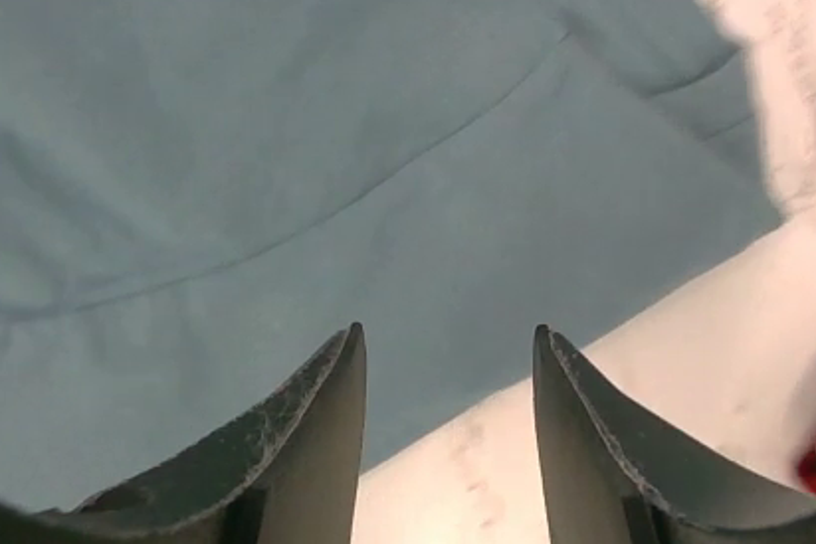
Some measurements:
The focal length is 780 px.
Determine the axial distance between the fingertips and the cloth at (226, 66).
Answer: Approximately 13.4 centimeters
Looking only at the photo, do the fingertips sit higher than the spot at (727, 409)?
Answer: Yes
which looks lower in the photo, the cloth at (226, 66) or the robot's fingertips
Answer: The robot's fingertips
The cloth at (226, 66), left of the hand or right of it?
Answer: Left
